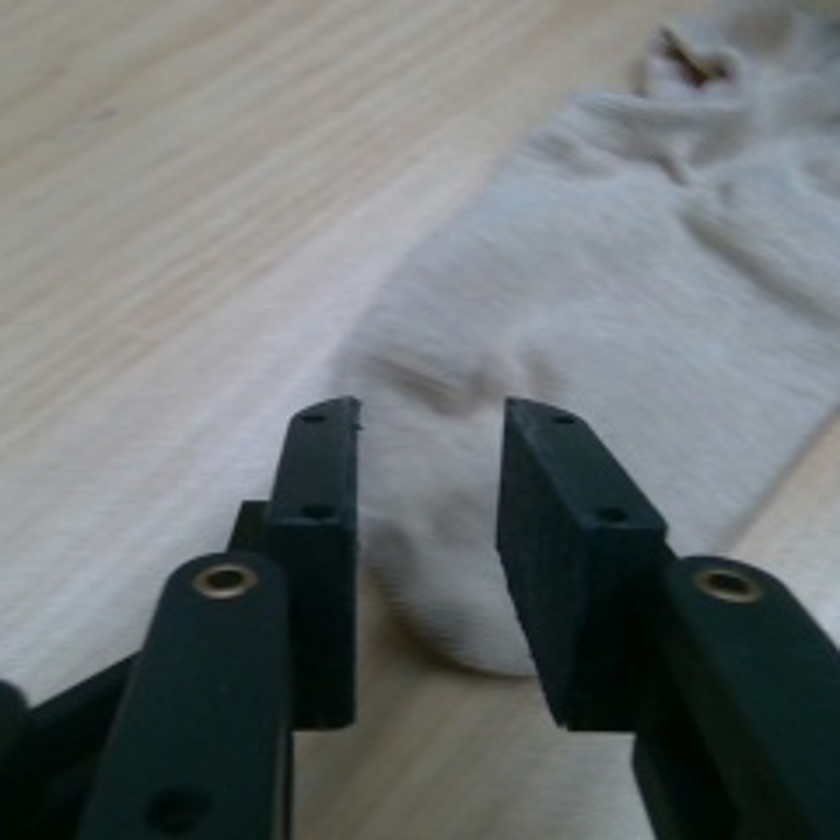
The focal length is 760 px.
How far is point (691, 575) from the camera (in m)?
0.067
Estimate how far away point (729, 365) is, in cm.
14.5
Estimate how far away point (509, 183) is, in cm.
16.5
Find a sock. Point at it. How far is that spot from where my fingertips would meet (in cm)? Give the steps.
Where the fingertips would meet: at (422, 470), depth: about 11.4 cm
Sock: at (673, 278), depth: about 15.3 cm
Ahead = object depth - fingertip depth = 15.3 - 11.4 = 3.9 cm
Right of the fingertips: about 5.4 cm
Down from the fingertips: about -3.6 cm
Total distance = sqrt(ahead^2 + right^2 + down^2) = sqrt(3.9^2 + 5.4^2 + (-3.6)^2) = 7.6 cm
